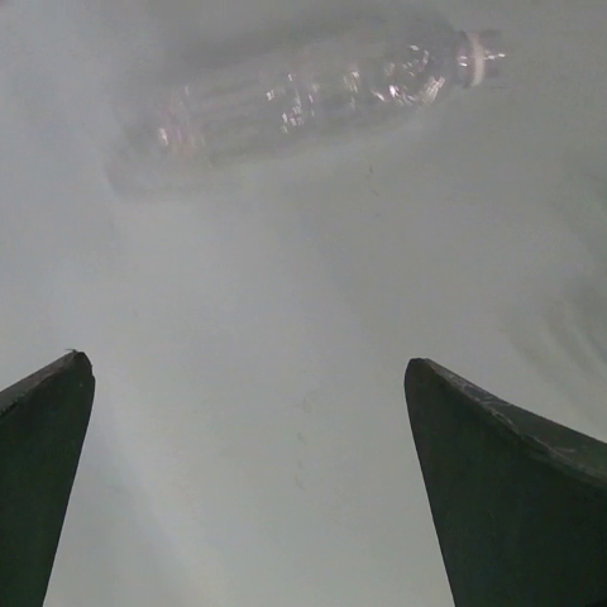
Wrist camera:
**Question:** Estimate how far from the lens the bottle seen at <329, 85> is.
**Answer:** 37.0 centimetres

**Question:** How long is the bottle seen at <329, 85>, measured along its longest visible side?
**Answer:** 26.3 centimetres

